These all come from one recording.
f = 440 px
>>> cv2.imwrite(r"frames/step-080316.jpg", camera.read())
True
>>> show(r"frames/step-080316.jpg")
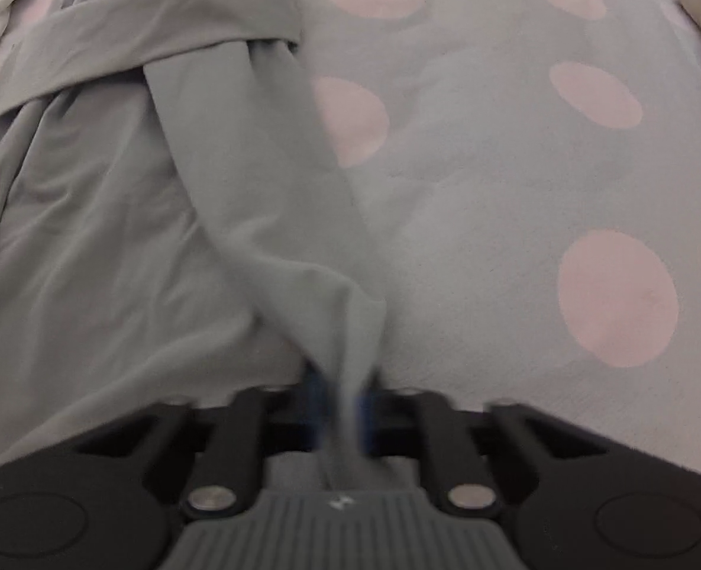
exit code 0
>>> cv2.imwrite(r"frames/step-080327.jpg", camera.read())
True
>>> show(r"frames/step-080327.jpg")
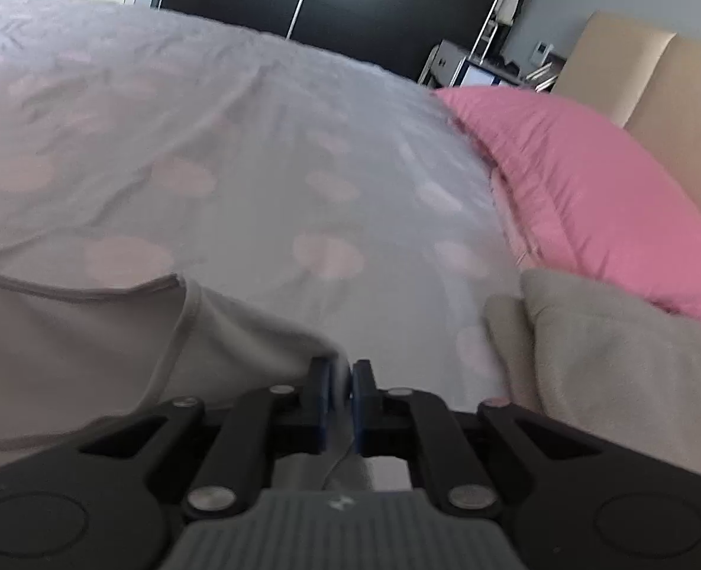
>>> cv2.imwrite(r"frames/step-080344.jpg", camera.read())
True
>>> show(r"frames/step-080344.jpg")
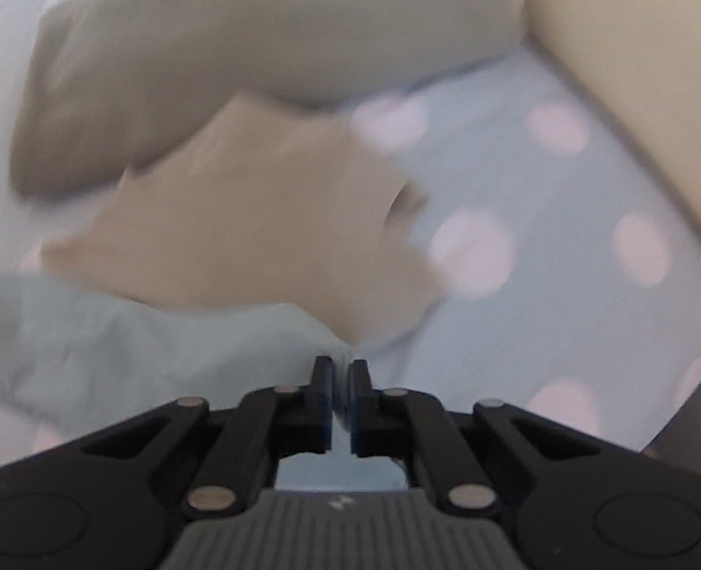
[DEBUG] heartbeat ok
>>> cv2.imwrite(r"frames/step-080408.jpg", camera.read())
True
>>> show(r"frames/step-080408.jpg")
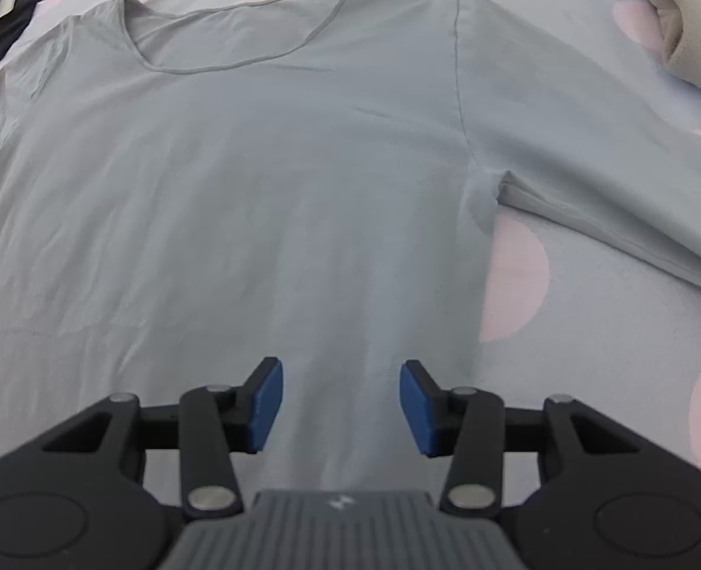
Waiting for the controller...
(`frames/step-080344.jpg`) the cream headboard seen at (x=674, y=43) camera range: 27.8 cm.
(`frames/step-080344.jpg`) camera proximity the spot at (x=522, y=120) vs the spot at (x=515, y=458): The spot at (x=515, y=458).
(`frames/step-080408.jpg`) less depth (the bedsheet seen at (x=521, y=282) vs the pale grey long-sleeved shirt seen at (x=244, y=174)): The bedsheet.
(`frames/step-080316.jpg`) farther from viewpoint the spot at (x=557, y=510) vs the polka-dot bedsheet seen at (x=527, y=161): The polka-dot bedsheet seen at (x=527, y=161).
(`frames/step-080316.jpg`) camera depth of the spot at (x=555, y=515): 5.0 cm.
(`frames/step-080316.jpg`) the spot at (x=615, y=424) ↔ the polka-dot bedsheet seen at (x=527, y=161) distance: 12.8 cm.
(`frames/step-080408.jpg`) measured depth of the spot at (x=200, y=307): 22.8 cm.
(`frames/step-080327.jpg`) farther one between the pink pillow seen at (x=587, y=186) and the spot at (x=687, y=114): The spot at (x=687, y=114).
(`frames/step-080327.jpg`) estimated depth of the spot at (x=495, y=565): 4.4 cm.
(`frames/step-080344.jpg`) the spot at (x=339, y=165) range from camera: 29.4 cm.
